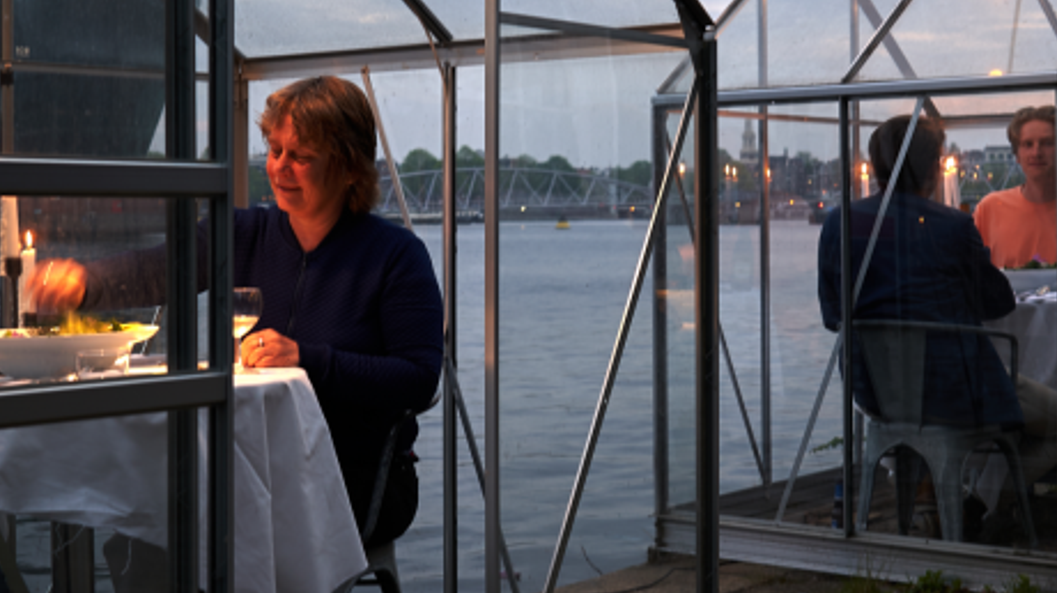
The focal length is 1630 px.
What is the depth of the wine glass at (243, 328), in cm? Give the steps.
Opposite edges: (243, 286), (243, 367)
Actual size ≈ 18.3 cm
Apparent size = 367 − 286 = 81 px
Distance from the camera = focal length × actual size ÷ apparent size = 1630 × 18.3 ÷ 81 = 368.3 cm
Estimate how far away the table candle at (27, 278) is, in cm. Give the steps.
Opposite edges: (27, 229), (27, 327)
Actual size ≈ 16.2 cm
Apparent size = 327 − 229 = 98 px
Distance from the camera = focal length × actual size ÷ apparent size = 1630 × 16.2 ÷ 98 = 269.4 cm
